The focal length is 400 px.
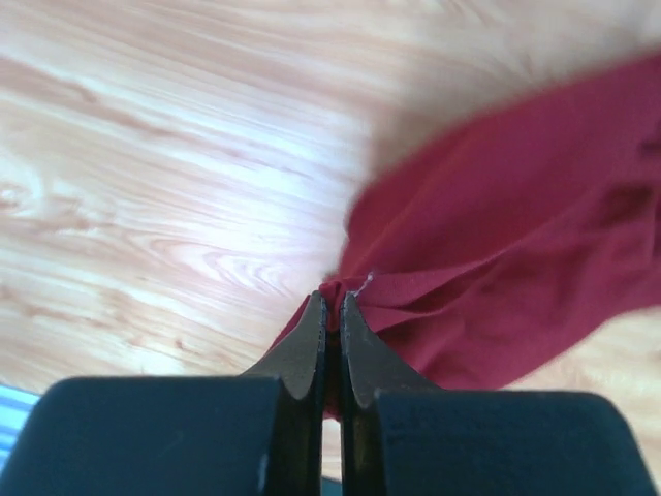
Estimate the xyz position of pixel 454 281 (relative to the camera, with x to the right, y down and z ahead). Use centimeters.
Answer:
(8.5, 2.2, 29.1)

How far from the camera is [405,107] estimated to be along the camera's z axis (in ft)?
0.916

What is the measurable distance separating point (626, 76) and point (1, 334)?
51.1 cm

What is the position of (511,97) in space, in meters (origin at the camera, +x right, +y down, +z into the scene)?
(0.120, -0.105, 0.275)

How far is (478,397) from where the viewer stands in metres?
0.032

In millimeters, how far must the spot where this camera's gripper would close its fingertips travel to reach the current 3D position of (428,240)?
141

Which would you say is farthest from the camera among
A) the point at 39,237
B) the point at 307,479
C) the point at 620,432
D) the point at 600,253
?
the point at 39,237

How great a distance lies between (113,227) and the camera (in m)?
0.307

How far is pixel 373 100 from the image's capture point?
27.9 cm

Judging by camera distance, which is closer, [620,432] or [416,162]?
[620,432]

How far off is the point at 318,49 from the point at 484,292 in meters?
0.210

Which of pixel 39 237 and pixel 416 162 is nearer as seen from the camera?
pixel 416 162

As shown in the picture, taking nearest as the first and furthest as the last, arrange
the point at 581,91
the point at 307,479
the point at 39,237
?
the point at 307,479, the point at 581,91, the point at 39,237

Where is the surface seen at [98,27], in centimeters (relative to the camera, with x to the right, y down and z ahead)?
(-16.3, -15.2, 27.1)

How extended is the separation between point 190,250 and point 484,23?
10.35 inches

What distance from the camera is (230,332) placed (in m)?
0.327

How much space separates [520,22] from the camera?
0.263 m

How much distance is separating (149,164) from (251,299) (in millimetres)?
126

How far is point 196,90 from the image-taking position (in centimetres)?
28.0

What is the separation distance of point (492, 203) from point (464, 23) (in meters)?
0.120

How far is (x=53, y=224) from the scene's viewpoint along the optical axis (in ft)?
1.010

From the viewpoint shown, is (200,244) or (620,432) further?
(200,244)

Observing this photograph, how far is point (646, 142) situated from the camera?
0.877 ft

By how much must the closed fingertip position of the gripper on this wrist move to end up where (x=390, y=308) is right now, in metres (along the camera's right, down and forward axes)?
(0.038, 0.019, 0.129)

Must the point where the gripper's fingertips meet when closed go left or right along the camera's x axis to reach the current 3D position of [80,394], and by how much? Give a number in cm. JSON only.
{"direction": "left", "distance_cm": 2.0}

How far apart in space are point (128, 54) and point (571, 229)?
1.097ft

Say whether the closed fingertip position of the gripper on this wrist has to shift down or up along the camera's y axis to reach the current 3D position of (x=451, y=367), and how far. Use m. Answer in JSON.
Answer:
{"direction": "down", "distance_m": 0.070}
